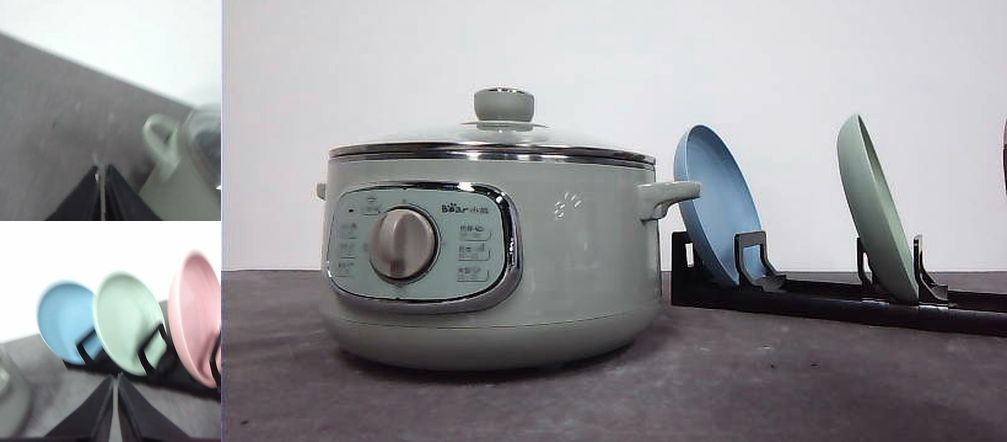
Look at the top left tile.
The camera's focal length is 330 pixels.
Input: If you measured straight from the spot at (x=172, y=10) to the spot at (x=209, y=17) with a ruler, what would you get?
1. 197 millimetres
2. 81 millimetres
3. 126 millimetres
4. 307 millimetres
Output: 2. 81 millimetres
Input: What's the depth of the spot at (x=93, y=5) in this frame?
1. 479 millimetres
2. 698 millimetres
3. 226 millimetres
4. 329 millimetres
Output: 2. 698 millimetres
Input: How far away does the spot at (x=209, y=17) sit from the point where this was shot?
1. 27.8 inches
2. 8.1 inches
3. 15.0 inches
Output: 1. 27.8 inches
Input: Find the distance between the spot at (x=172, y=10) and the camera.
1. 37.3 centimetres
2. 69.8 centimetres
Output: 2. 69.8 centimetres
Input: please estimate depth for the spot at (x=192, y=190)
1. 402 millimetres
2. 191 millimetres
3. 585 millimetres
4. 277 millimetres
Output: 4. 277 millimetres
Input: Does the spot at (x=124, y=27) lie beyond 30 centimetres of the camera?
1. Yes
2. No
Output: 1. Yes
